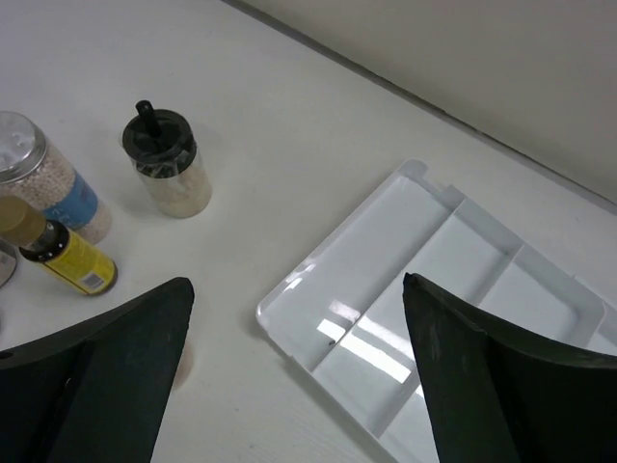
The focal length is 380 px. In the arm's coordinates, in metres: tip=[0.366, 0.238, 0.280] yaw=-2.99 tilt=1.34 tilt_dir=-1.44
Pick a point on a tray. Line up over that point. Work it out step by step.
Tray: pixel (335, 315)
Spot straight below the gripper: (283, 369)
Gap right in the picture ≈ 0.051 m
Gap up in the picture ≈ 0.051 m
Picture right, in the arm's axes = (cos(yaw), sin(yaw)) = (cos(-2.99), sin(-2.99)) = (-0.989, -0.151)
Picture up, in the arm's axes = (-sin(yaw), cos(yaw)) = (0.151, -0.989)
Move = gap right * picture right + gap up * picture up = 0.051 * (-0.989, -0.151) + 0.051 * (0.151, -0.989) = (-0.043, -0.058) m
Target = tip + move = (0.366, 0.238) + (-0.043, -0.058) = (0.323, 0.180) m
Length of the move = sqrt((-0.043)^2 + (-0.058)^2) = 0.072 m
Already lined up (within 0.02 m)? 0.072 >= 0.02, so no
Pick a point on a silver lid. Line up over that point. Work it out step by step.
Silver lid: pixel (22, 139)
Spot straight below the gripper: (283, 369)
Gap right in the picture ≈ -0.202 m
Gap up in the picture ≈ 0.142 m
Picture right, in the arm's axes = (cos(yaw), sin(yaw)) = (cos(-2.99), sin(-2.99)) = (-0.989, -0.151)
Picture up, in the arm's axes = (-sin(yaw), cos(yaw)) = (0.151, -0.989)
Move = gap right * picture right + gap up * picture up = -0.202 * (-0.989, -0.151) + 0.142 * (0.151, -0.989) = (0.221, -0.110) m
Target = tip + move = (0.366, 0.238) + (0.221, -0.110) = (0.587, 0.128) m
Length of the move = sqrt(0.221^2 + (-0.110)^2) = 0.247 m
Already lined up (within 0.02 m)? 0.247 >= 0.02, so no
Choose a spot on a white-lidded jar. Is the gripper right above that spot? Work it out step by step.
White-lidded jar: pixel (37, 174)
Spot straight below the gripper: (283, 369)
Gap right in the picture ≈ -0.197 m
Gap up in the picture ≈ 0.124 m
Picture right, in the arm's axes = (cos(yaw), sin(yaw)) = (cos(-2.99), sin(-2.99)) = (-0.989, -0.151)
Picture up, in the arm's axes = (-sin(yaw), cos(yaw)) = (0.151, -0.989)
Move = gap right * picture right + gap up * picture up = -0.197 * (-0.989, -0.151) + 0.124 * (0.151, -0.989) = (0.214, -0.093) m
Target = tip + move = (0.366, 0.238) + (0.214, -0.093) = (0.580, 0.145) m
Length of the move = sqrt(0.214^2 + (-0.093)^2) = 0.233 m
Lined up (within 0.02 m)? 0.233 >= 0.02, so no
